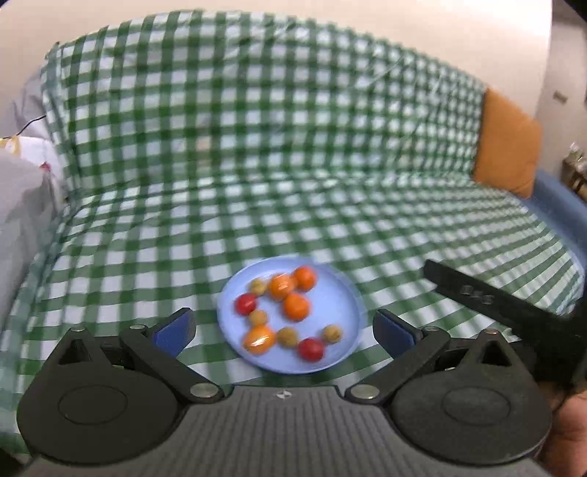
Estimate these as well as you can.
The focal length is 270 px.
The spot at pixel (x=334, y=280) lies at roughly 42.3 cm from the camera.
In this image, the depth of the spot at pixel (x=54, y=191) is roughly 42.1 cm.
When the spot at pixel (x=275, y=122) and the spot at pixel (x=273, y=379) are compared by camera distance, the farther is the spot at pixel (x=275, y=122).
